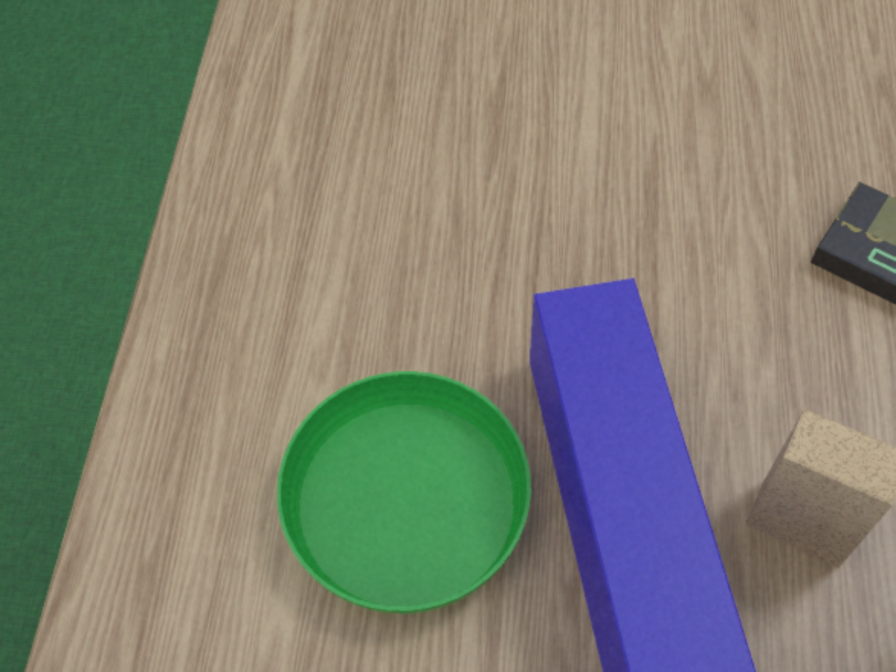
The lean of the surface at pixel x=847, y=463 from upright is 90°.
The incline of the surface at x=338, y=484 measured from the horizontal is 0°.
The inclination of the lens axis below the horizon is 60°.
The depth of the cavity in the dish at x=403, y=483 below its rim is 17 millimetres.
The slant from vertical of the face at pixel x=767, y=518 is 0°.
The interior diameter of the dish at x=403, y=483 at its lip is 94 millimetres.
